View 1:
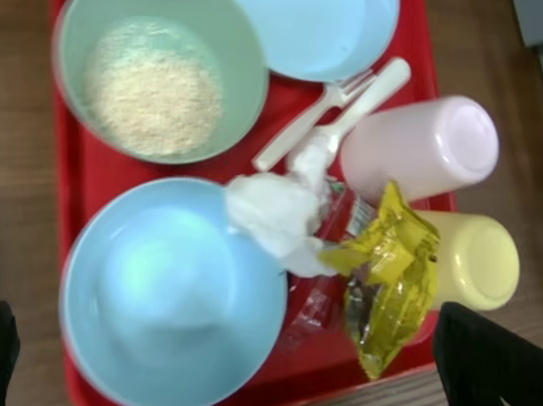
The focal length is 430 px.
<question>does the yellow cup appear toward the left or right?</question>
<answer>Right.</answer>
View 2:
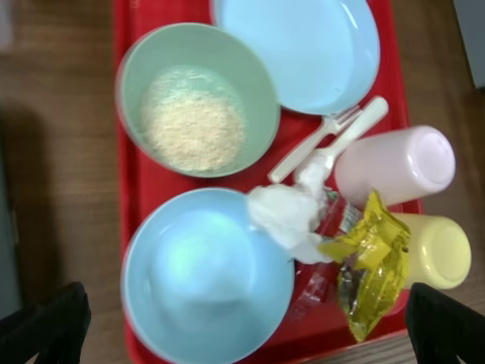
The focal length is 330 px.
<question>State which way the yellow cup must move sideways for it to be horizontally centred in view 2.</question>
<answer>Left.</answer>
